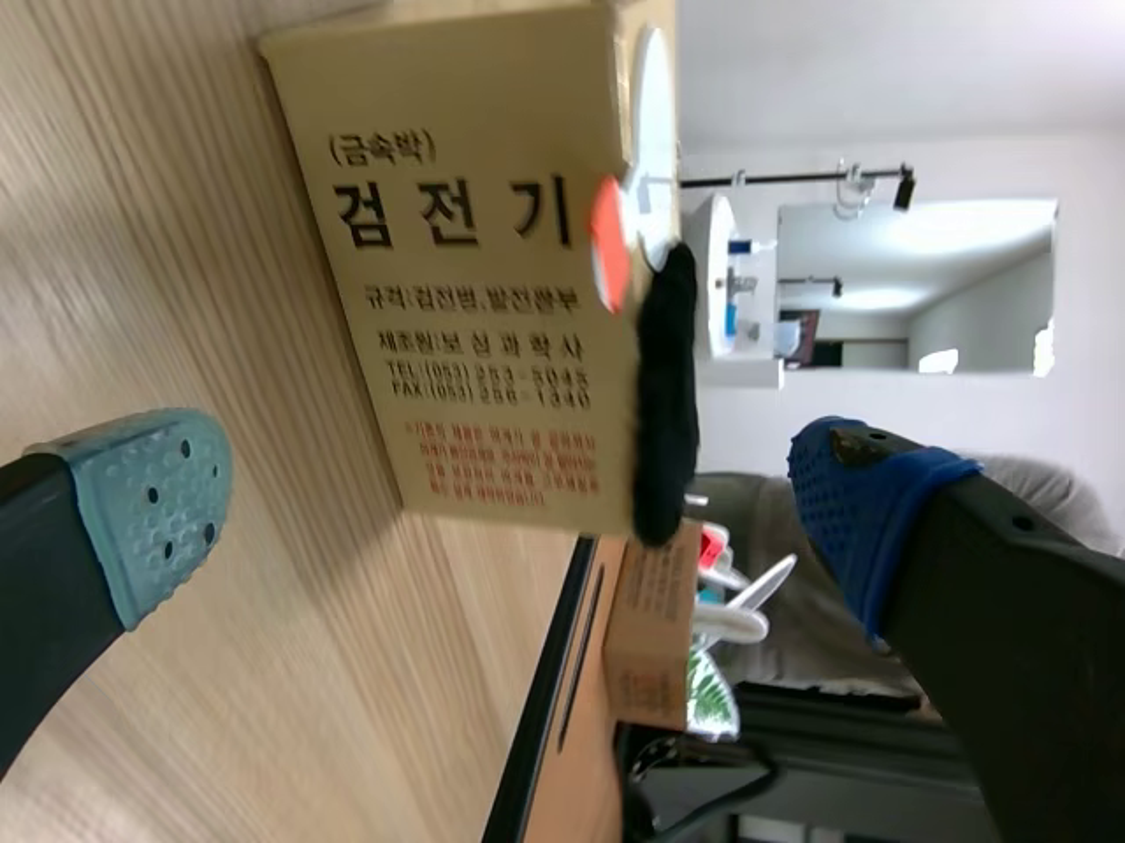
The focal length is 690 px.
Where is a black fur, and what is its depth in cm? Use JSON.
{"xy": [665, 325], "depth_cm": 21.0}
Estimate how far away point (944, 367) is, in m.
2.410
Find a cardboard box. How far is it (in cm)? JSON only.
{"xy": [645, 645], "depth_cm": 66.2}
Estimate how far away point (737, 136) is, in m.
2.340
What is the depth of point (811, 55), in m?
1.823
